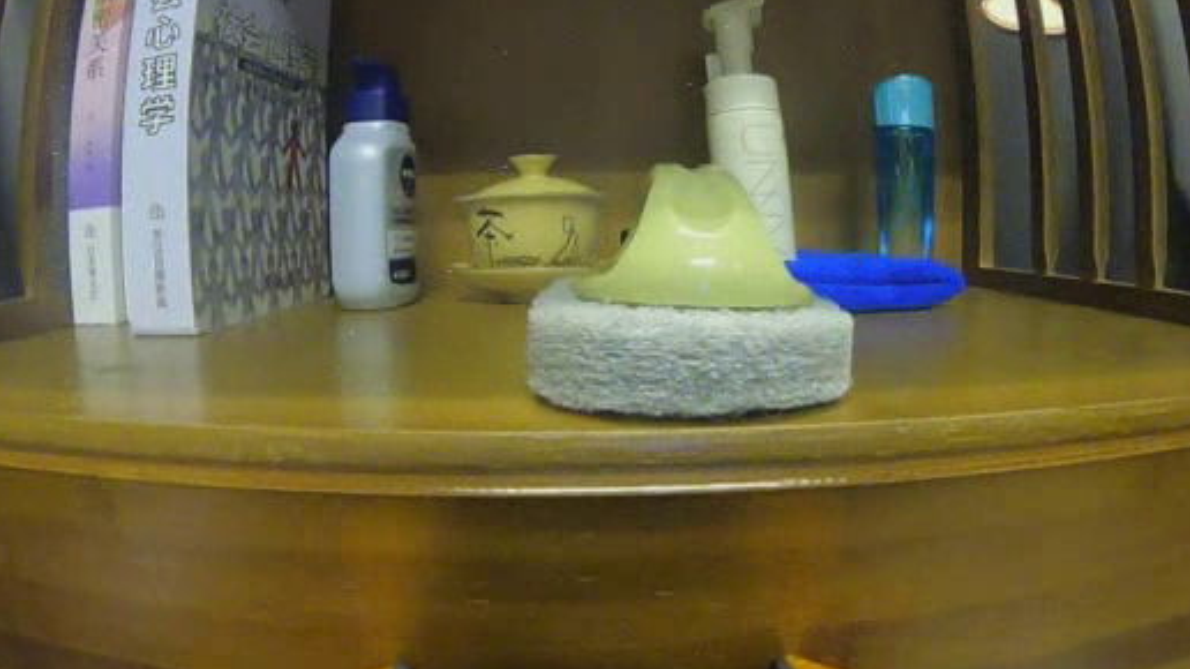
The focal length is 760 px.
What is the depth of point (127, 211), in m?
0.263
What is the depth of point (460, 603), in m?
0.136
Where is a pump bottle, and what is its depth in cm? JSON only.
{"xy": [746, 128], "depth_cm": 38.7}
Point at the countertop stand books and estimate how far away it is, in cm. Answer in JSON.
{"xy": [206, 102], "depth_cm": 26.8}
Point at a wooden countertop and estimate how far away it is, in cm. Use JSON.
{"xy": [194, 381], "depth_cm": 18.5}
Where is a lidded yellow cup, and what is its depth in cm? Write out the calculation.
Pixel: (531, 220)
Edges: (462, 224), (600, 231)
Apparent size = √((600 − 462)² + (231 − 224)²) = 138 px
Actual size ≈ 6.7 cm
Depth = focal length × actual size / apparent size = 760 × 6.7 / 138 = 36.9 cm
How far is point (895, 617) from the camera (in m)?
0.139
